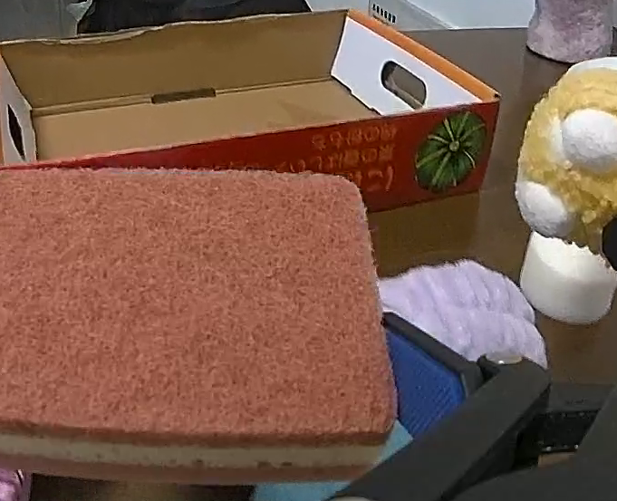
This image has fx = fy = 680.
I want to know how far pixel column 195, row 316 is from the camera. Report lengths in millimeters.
134 millimeters
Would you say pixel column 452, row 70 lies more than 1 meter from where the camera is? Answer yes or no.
no
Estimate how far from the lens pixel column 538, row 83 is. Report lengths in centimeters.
67.8 centimeters
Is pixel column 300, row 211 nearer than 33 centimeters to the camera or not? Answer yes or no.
yes
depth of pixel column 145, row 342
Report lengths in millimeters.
128 millimeters
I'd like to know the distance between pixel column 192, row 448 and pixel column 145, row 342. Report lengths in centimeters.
2.3 centimeters
